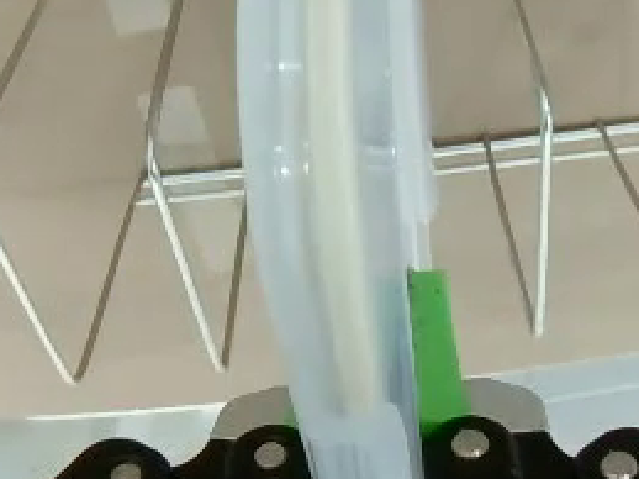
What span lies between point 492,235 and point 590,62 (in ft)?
0.239

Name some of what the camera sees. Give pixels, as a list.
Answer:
- clear plastic lid (341,154)
- wire rack (546,141)

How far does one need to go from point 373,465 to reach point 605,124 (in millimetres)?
194

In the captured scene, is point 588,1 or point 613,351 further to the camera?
point 613,351

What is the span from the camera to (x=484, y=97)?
26.6cm

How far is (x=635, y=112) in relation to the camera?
0.876 feet

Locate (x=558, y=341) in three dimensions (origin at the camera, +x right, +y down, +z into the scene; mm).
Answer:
(92, 41, 338)

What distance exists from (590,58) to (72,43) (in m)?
0.156

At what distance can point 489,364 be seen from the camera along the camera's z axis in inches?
13.64

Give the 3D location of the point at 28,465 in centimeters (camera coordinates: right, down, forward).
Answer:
(-56.2, 43.9, 164.2)

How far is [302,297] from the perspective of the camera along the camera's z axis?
103mm

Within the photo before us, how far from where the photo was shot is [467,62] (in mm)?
258

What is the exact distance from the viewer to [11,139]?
0.937 feet

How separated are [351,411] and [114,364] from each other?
0.267 metres

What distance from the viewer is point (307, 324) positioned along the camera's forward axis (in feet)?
0.340

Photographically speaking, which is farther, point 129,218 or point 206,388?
point 206,388

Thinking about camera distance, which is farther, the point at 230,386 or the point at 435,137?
the point at 230,386

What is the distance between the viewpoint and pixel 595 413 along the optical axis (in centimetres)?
144.6
